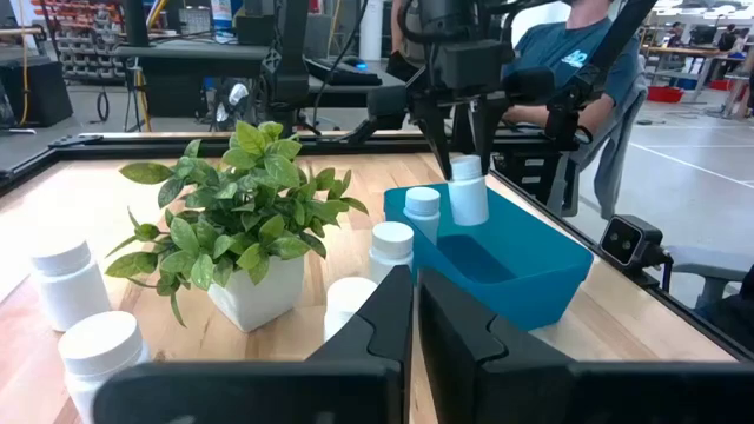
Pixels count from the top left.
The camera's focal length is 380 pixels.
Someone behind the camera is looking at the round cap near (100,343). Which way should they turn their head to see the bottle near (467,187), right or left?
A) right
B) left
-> A
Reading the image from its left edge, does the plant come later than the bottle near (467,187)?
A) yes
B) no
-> B
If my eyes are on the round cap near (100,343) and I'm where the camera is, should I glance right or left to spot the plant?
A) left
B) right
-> B
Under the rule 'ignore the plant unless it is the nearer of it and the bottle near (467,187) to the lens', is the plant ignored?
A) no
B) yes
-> A
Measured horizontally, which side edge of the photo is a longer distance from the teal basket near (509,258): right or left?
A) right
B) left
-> B
